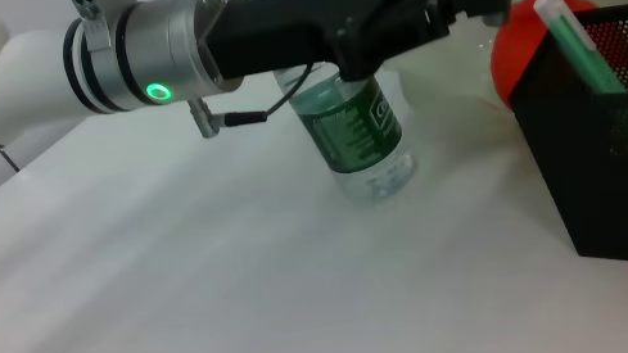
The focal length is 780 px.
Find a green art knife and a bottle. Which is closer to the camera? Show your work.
Green art knife: at (579, 46), depth ≈ 39.1 cm
Bottle: at (362, 135), depth ≈ 51.7 cm
Comparison: 39.1 < 51.7
Closer to the camera: green art knife
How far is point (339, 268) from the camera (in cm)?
50.5
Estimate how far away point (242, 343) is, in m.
0.493
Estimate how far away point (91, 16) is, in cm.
40.8
